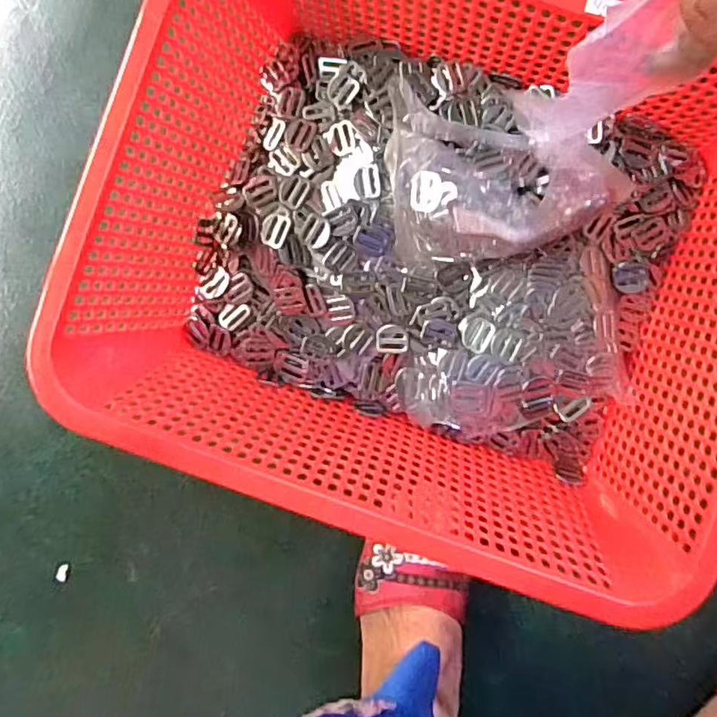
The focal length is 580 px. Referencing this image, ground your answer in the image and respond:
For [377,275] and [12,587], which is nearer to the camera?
[377,275]

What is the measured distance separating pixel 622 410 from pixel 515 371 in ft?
0.331

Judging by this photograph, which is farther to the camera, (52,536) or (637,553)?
(52,536)

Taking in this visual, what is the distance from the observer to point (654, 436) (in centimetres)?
43.4

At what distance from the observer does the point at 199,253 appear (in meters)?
0.496

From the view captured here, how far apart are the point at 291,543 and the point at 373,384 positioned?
15.9 cm

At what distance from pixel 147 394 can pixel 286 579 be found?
8.96 inches

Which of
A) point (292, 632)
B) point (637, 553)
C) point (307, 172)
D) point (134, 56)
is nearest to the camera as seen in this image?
point (134, 56)

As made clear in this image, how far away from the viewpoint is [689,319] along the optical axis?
41.9 cm

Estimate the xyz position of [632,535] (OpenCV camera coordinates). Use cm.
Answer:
(19.4, 11.9, 41.5)

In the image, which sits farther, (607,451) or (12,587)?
(12,587)

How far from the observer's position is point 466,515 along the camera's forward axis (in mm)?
413

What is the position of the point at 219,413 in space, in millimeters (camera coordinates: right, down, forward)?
(-95, 33, 437)

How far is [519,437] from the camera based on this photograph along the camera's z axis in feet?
1.650

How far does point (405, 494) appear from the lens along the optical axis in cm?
41.3

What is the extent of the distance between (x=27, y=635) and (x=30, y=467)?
149 mm

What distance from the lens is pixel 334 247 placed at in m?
0.466

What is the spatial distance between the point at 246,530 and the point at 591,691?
1.095 ft

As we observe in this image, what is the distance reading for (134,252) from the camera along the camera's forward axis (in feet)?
1.400

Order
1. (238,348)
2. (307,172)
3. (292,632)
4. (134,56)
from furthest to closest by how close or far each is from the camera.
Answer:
(292,632), (238,348), (307,172), (134,56)

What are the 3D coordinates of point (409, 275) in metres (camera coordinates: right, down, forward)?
(0.044, -0.072, 0.469)

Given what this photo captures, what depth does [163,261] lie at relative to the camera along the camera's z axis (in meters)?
0.462

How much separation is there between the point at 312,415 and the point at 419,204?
0.186 m
